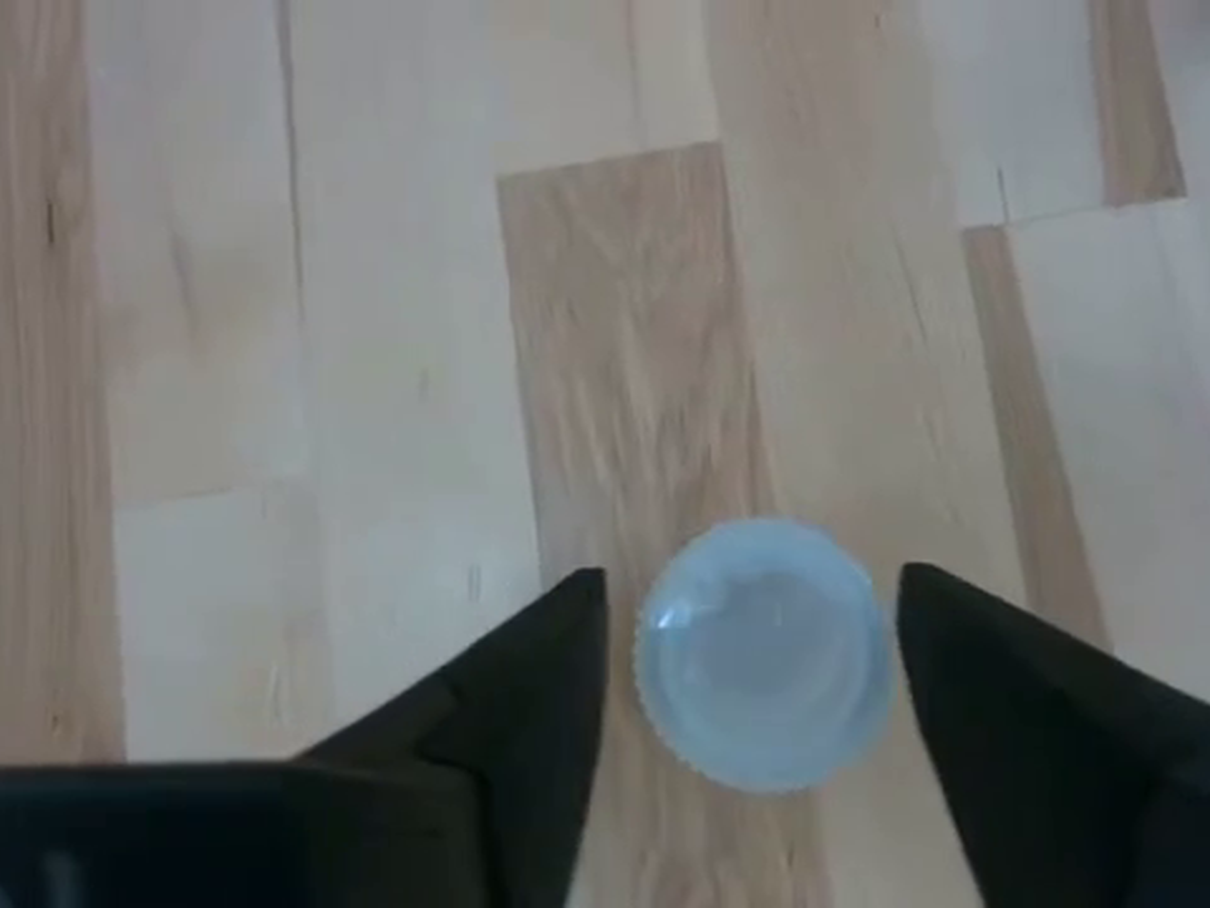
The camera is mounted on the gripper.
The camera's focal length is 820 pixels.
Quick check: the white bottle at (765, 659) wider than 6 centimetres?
No
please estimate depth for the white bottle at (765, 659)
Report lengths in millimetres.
95
